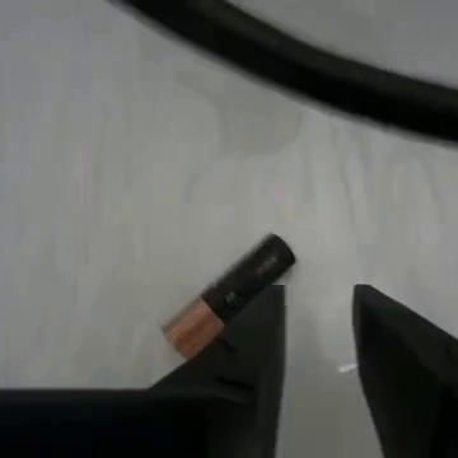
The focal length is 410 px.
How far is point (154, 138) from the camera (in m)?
0.16
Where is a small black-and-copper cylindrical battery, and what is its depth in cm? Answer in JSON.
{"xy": [194, 328], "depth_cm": 13.6}
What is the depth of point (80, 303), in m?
0.14
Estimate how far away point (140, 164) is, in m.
0.16
